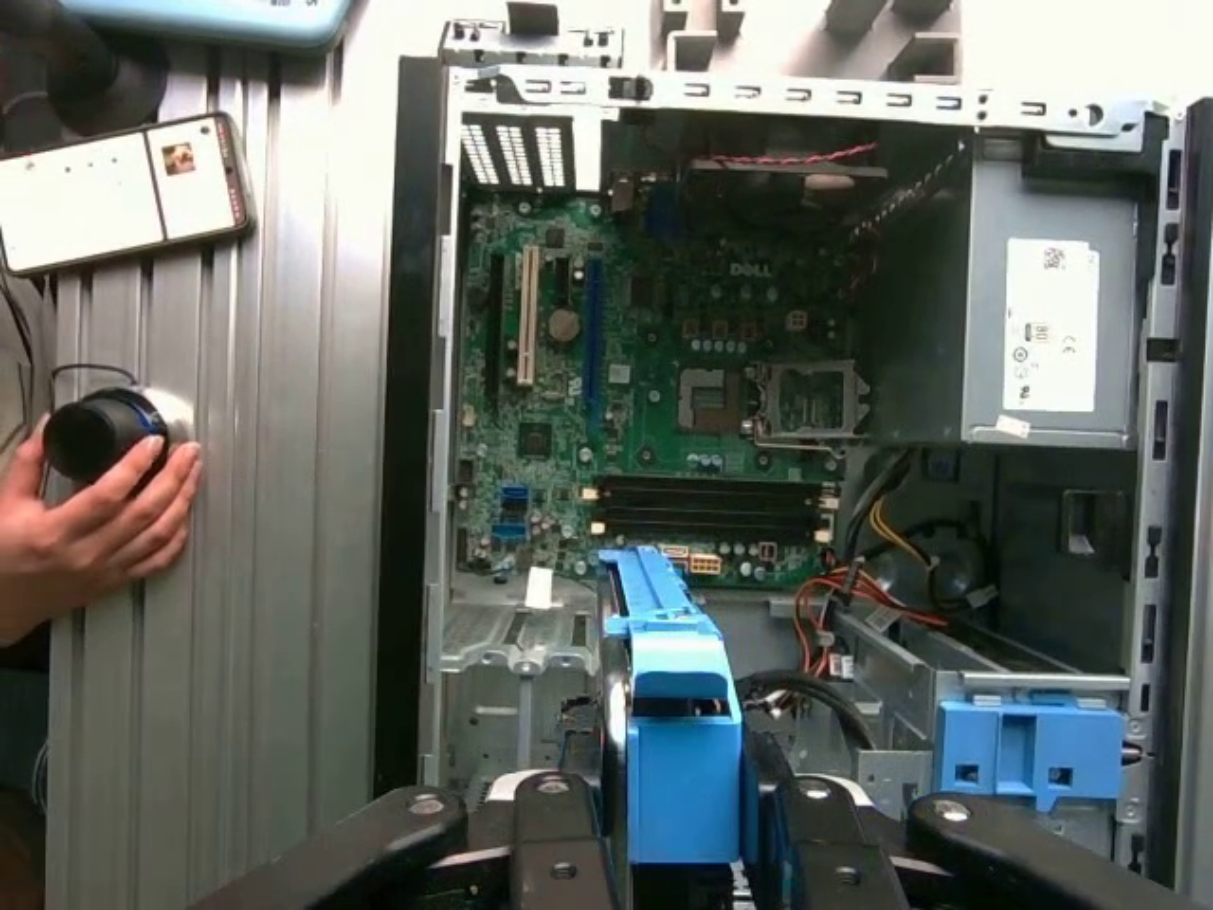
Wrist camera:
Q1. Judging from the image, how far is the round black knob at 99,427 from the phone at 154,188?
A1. Around 6.3 inches

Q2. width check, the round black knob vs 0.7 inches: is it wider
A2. Yes

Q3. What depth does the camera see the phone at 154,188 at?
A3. Around 18.8 inches

